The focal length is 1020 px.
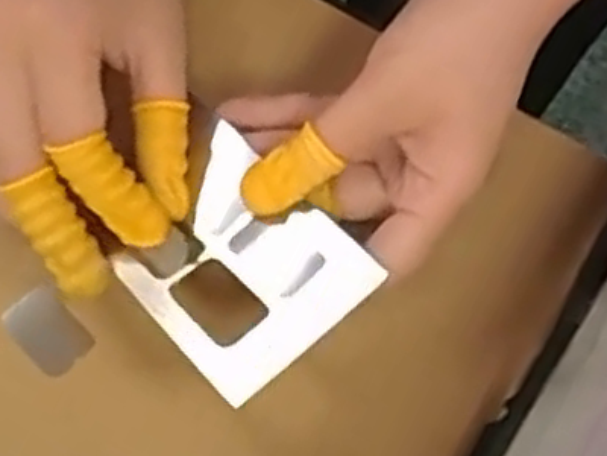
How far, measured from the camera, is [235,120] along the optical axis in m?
0.379

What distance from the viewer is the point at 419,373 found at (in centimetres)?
38.2

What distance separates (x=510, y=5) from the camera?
33.9 cm

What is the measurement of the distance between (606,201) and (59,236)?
0.707 ft

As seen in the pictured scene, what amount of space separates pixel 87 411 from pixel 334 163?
5.02 inches

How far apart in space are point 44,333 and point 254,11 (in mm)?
163

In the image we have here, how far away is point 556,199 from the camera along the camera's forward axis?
1.340ft

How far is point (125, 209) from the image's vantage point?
1.104 feet

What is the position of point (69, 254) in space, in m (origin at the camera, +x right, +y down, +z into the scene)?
(-0.079, 0.009, 0.336)

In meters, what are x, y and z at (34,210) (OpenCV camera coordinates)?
(-0.089, -0.006, 0.330)

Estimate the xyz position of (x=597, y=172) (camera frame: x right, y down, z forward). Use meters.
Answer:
(0.116, -0.022, 0.415)

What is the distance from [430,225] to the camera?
345mm

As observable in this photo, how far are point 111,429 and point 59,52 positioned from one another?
0.447 ft

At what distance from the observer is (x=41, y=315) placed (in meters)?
0.377

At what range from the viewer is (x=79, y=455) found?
0.359 meters

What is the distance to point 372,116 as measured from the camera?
1.117 ft
